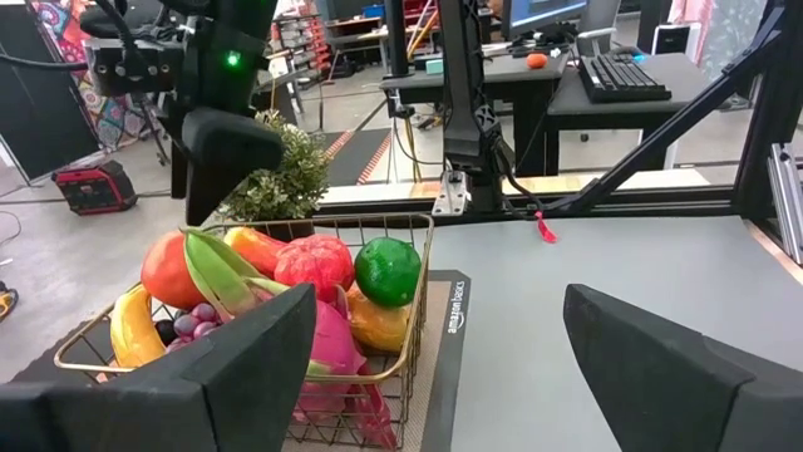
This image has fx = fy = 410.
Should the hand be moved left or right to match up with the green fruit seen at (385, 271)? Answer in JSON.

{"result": "left"}

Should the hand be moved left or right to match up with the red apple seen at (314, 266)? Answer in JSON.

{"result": "left"}

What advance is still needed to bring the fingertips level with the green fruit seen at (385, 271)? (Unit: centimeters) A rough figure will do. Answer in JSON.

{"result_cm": 25}

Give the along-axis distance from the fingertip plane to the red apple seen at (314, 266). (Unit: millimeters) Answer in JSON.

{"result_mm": 235}

